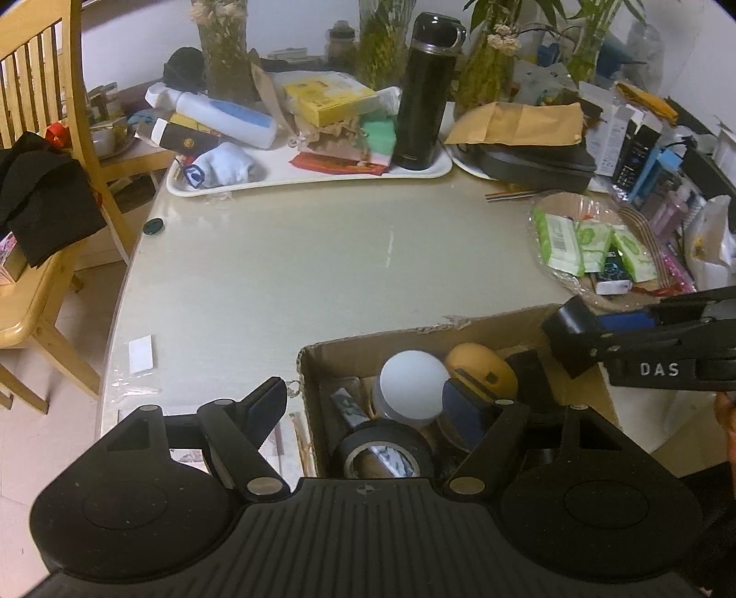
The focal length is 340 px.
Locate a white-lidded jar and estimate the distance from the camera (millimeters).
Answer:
[414,384], 226 millimeters

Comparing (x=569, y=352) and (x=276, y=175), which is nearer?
(x=569, y=352)

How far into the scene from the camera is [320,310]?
33.3 cm

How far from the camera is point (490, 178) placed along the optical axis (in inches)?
18.33

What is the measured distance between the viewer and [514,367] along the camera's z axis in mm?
295

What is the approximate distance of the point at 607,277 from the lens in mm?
345

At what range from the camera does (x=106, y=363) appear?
0.891 feet

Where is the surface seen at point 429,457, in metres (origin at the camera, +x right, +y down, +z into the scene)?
(0.042, 0.099, 0.206)

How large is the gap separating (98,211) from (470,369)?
0.647m

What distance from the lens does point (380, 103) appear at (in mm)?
430

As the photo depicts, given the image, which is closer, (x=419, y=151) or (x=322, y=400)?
(x=322, y=400)

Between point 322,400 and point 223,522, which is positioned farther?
point 322,400

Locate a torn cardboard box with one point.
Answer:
(400, 338)

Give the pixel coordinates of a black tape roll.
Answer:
(384, 453)

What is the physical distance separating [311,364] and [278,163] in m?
0.344

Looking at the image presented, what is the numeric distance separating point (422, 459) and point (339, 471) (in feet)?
0.186

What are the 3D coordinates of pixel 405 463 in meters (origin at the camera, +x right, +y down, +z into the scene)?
(0.029, 0.114, 0.229)

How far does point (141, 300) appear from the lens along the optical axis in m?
0.318

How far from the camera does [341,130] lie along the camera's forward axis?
39.1cm

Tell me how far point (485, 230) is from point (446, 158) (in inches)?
5.84
